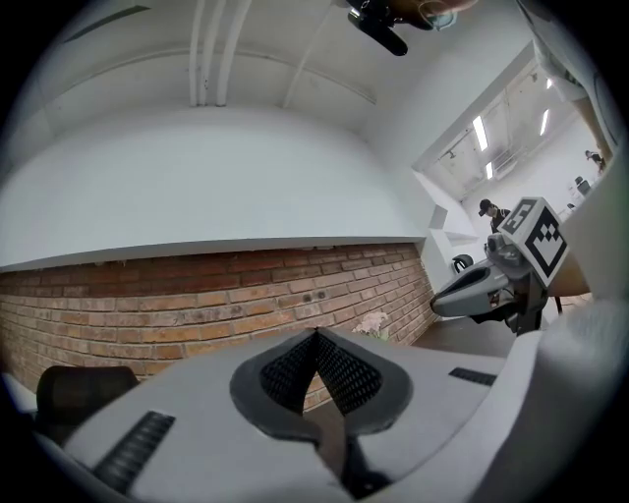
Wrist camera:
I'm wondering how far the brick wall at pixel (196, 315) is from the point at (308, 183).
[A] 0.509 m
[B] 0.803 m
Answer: B
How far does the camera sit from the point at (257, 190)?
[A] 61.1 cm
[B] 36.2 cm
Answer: A
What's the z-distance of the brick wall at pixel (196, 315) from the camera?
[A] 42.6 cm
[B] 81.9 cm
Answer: A
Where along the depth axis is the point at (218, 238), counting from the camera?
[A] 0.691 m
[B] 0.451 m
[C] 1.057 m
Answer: B
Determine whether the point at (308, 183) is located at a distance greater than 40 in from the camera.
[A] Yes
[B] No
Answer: B
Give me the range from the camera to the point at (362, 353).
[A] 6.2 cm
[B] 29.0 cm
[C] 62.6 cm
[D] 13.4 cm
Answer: A
